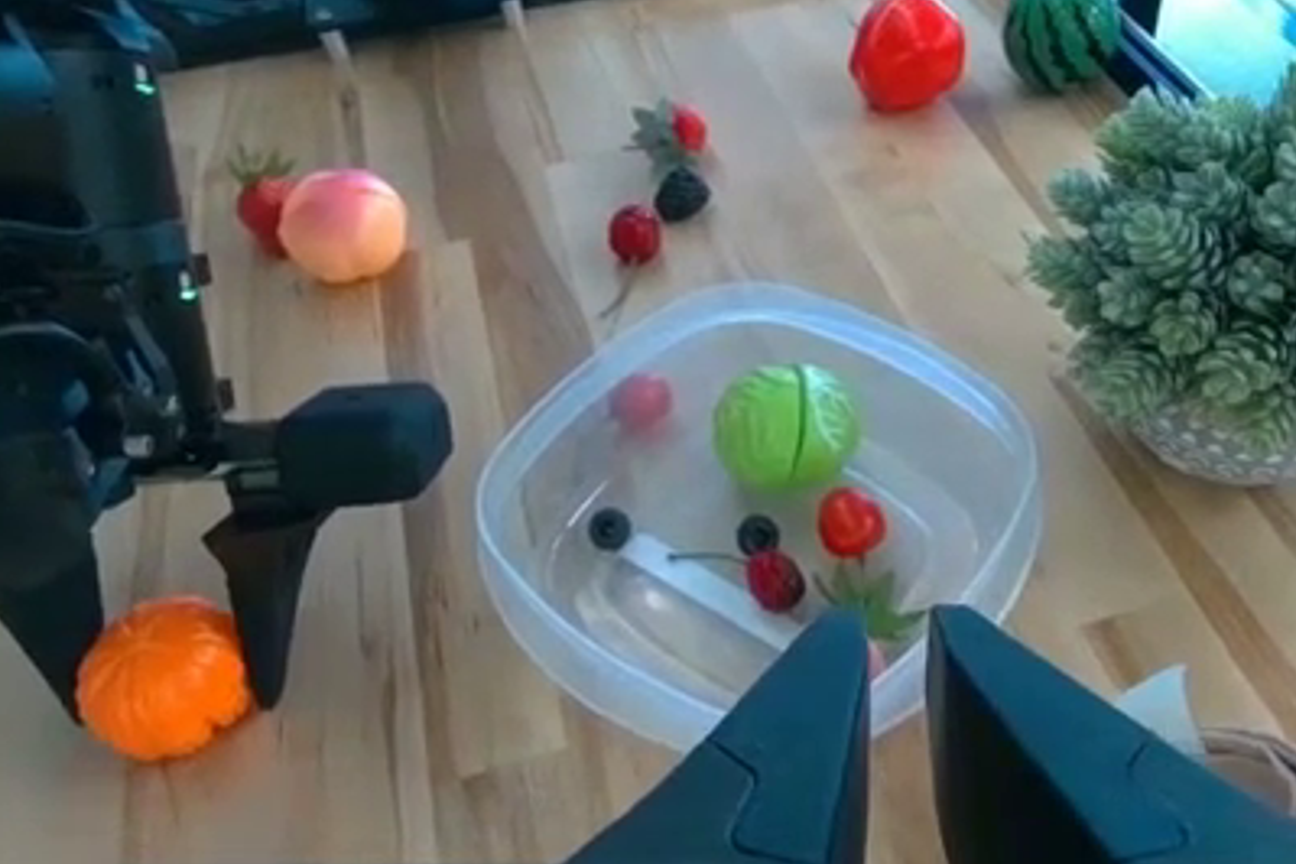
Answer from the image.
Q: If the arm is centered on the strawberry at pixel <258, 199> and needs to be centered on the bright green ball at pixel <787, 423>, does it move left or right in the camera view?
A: right
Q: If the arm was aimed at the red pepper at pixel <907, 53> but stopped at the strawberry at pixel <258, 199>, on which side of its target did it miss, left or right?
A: left
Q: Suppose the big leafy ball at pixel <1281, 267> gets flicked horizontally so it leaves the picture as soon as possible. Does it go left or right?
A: right
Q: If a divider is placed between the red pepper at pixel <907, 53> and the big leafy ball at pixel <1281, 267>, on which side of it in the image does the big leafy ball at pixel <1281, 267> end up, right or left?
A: right
